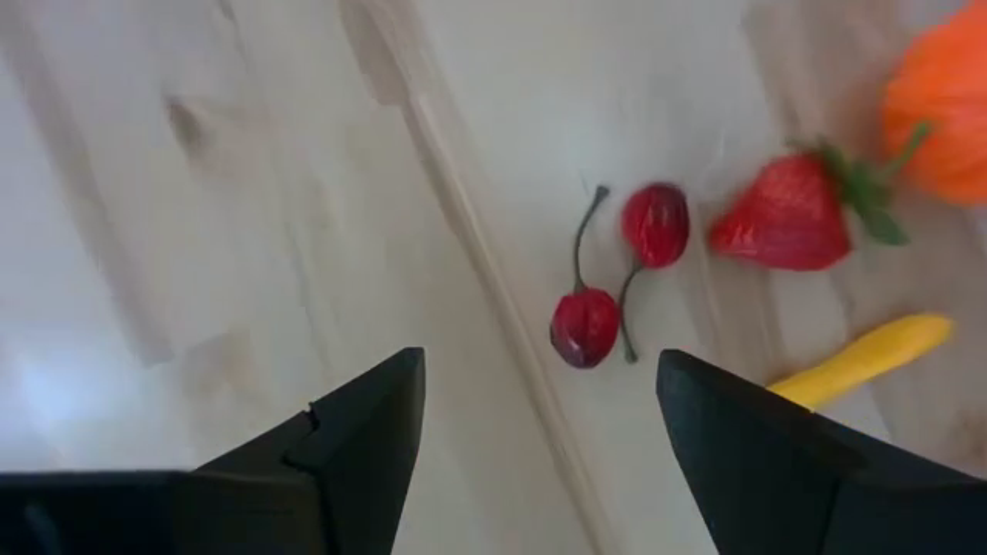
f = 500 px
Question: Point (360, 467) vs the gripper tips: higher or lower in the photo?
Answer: Lower.

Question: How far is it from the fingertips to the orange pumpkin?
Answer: Approx. 11.5 centimetres.

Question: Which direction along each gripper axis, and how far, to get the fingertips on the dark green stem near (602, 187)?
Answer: Right 2.2 centimetres, up 3.0 centimetres, forward 5.8 centimetres.

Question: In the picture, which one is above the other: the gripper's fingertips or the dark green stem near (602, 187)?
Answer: The dark green stem near (602, 187).

